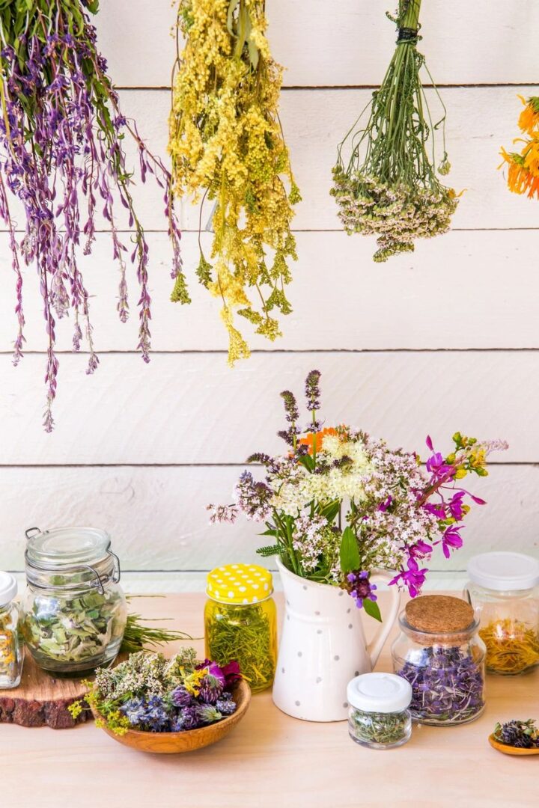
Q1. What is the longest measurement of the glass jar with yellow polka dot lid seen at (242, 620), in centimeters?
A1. Roughly 11.9cm

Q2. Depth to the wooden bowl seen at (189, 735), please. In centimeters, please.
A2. Roughly 105.7cm

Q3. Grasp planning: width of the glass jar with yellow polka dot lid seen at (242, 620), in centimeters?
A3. Roughly 6.6cm

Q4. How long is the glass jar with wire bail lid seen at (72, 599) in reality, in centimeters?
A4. Roughly 13.3cm

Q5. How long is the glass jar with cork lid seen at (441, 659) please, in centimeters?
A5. Roughly 11.5cm

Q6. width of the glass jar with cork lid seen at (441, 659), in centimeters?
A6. Roughly 8.0cm

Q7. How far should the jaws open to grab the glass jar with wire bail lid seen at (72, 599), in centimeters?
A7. Roughly 9.2cm

